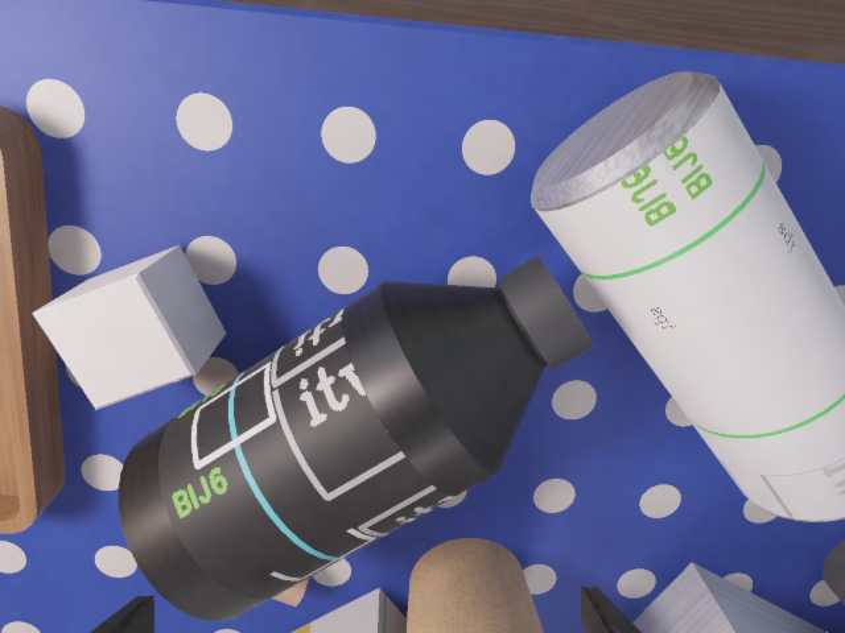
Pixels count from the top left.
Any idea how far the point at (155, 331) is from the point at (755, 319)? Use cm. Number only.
15.8
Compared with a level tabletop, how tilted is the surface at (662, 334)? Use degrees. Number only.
50
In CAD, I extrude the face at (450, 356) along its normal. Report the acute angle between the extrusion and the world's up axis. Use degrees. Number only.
46
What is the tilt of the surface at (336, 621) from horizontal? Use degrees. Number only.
90
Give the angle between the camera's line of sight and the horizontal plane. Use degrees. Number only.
69
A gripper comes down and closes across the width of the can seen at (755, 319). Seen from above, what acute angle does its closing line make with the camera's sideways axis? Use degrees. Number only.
34
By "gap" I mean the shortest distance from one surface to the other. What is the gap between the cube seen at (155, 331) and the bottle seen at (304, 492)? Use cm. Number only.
0.8
